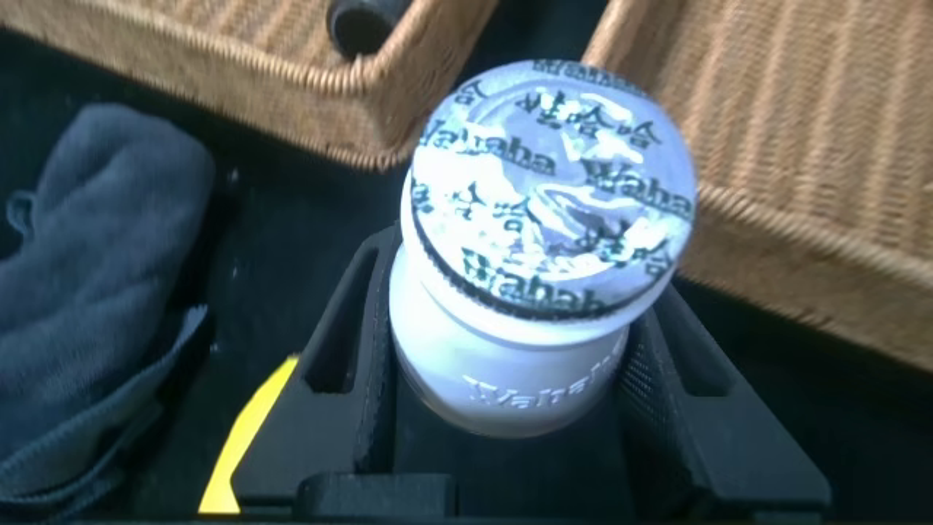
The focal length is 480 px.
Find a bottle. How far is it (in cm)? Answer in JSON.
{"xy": [548, 194], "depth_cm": 6.1}
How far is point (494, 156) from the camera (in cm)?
6.3
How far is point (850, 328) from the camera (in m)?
0.194
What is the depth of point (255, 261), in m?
0.226
